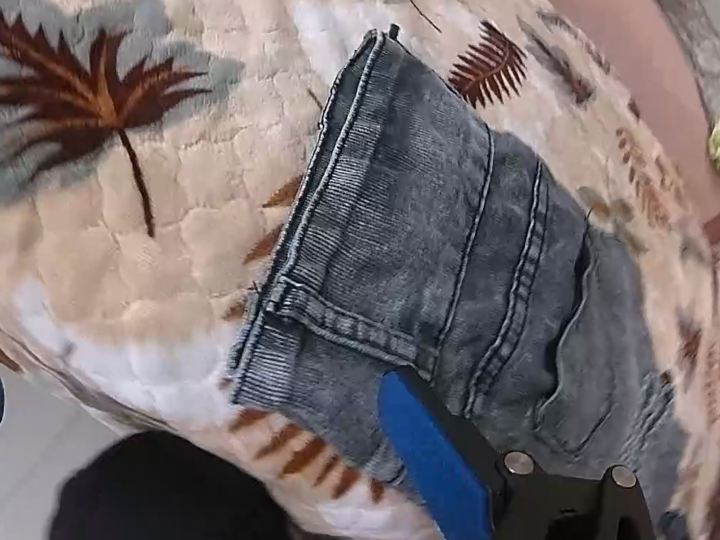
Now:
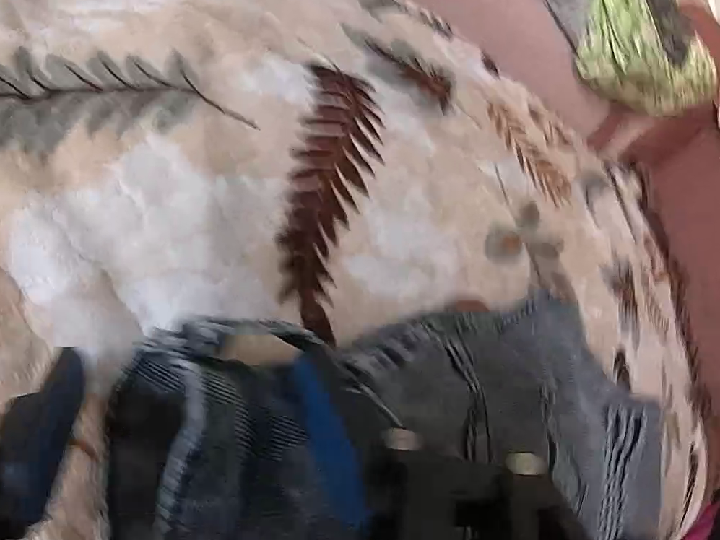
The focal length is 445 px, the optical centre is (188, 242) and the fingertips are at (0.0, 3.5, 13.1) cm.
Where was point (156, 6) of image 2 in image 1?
out of view
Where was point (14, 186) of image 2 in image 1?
out of view
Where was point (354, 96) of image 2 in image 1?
[510, 53]
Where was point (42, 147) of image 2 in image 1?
out of view
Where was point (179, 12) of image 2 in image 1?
out of view
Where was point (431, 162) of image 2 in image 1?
[555, 118]
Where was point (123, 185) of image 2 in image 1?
[361, 14]
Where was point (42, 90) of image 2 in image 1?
out of view
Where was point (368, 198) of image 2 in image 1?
[502, 105]
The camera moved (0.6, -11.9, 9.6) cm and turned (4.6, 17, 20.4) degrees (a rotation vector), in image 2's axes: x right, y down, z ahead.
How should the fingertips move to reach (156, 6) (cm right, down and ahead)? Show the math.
In image 1: out of view, so can't triangulate
Depth by eye ≈ 24.1 cm
Right of the camera ≈ -1.9 cm
Down from the camera ≈ -14.3 cm
From the fingertips = (right, down, depth) - fingertips = (-1.9, -14.3, 24.1) - (0.0, 3.5, 13.1) = (-1.9, -17.8, 11.0) cm
Between the fingers? no
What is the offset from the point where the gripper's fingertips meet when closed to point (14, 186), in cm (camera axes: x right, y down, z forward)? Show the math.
In image 1: out of view, so can't triangulate
Depth by eye ≈ 15.4 cm
Right of the camera ≈ -6.4 cm
Down from the camera ≈ -2.1 cm
From the fingertips = (right, down, depth) - fingertips = (-6.4, -2.1, 15.4) - (0.0, 3.5, 13.1) = (-6.4, -5.6, 2.3) cm
Between the fingers? no
